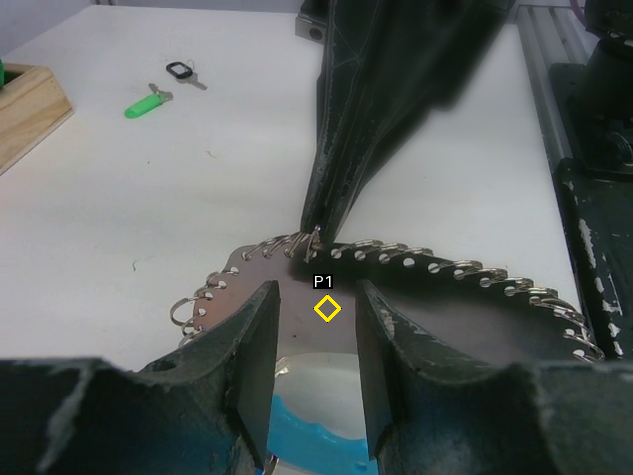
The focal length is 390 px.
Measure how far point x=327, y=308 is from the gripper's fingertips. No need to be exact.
1 inch
